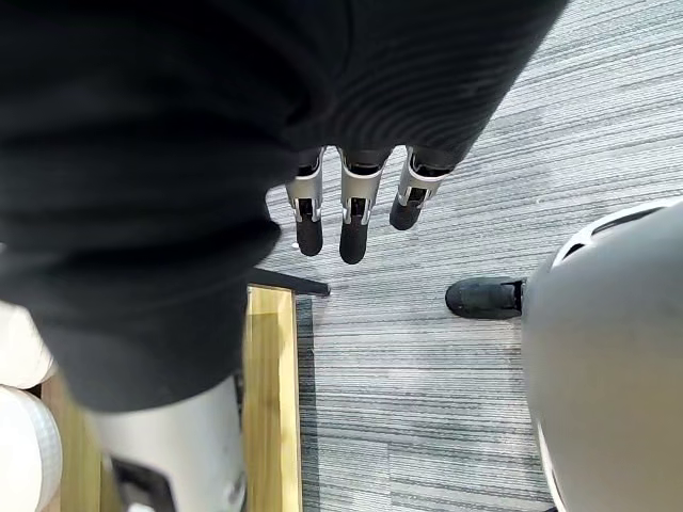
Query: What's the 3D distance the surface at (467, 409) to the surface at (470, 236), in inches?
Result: About 11.2 in, straight-line.
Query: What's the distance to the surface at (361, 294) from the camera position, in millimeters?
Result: Approximately 608 mm.
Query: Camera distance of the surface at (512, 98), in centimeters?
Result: Around 54.1 cm.
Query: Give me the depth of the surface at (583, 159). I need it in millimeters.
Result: About 492 mm.
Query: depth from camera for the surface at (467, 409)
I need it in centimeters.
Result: 52.1 cm.
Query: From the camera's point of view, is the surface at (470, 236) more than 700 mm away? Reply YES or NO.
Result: NO
